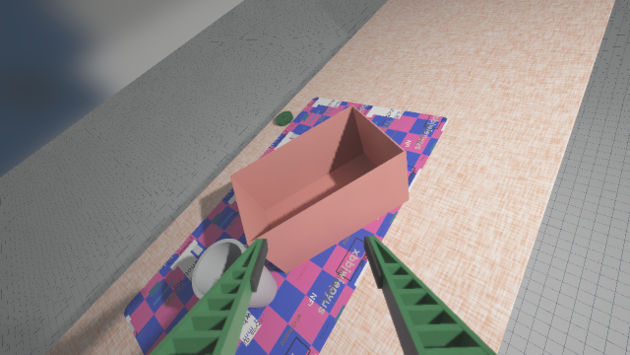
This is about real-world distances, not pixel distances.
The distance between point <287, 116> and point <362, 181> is 36.5 cm.
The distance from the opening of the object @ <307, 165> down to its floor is 11.1 cm.
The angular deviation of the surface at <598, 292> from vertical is 90°.
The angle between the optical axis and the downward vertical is 42°.
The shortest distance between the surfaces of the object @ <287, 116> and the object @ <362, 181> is 20.7 cm.
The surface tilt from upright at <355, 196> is 0°.
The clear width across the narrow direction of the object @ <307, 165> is 12.8 cm.
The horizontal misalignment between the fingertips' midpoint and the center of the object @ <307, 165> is 17.7 cm.
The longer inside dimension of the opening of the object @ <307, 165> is 21.9 cm.
